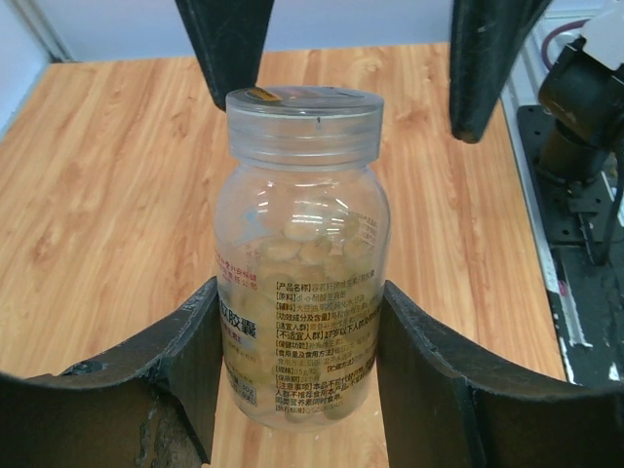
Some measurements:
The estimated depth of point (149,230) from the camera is 0.492 m.
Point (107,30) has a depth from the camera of 0.714 m.
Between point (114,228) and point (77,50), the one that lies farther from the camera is point (77,50).
